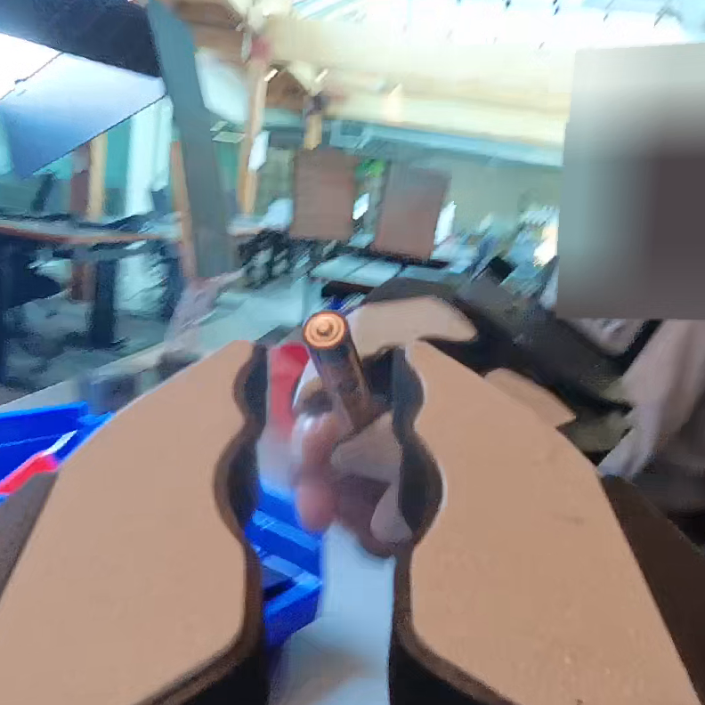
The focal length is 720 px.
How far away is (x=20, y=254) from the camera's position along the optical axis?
11.796 ft

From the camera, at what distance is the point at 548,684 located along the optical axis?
67mm

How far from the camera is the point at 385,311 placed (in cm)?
22.7

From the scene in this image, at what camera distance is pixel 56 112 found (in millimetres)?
630

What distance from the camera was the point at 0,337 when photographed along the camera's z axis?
3.290 metres
